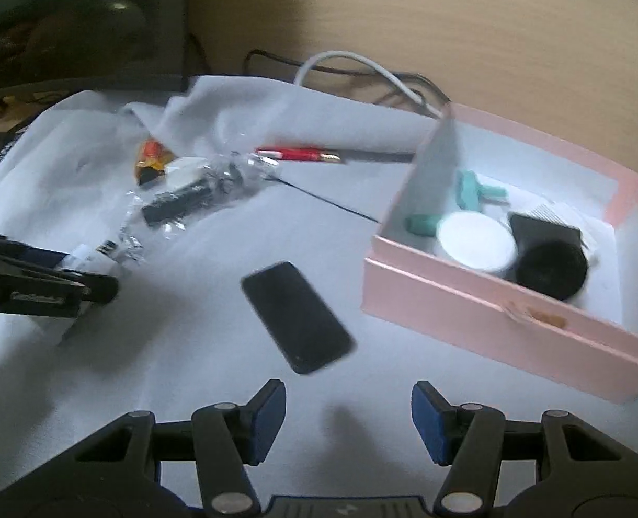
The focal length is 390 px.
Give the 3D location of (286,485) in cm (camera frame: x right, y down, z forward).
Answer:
(-1.8, 10.9, 16.6)

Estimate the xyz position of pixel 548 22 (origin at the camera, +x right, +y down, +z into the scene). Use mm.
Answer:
(211, -236, 276)

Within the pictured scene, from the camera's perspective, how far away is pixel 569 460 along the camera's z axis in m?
0.06

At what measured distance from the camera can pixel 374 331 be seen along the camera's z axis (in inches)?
9.23

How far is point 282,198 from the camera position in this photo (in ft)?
1.09

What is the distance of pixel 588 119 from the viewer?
1.021 feet

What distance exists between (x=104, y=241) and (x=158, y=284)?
81mm

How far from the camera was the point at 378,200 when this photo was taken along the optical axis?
1.064ft

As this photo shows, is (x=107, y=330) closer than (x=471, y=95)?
Yes

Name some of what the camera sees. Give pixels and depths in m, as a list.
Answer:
- black phone-like slab [297,318]: 0.240 m
- pink box [540,320]: 0.182 m

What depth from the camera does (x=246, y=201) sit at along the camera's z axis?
328 mm

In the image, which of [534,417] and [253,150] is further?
[253,150]

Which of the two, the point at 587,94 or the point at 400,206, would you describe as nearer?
the point at 400,206

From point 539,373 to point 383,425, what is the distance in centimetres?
10.7

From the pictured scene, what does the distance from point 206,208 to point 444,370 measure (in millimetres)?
221

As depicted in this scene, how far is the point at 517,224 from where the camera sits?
0.24 metres

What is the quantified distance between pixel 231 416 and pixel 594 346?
0.625ft

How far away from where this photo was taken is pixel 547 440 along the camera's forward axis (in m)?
0.07
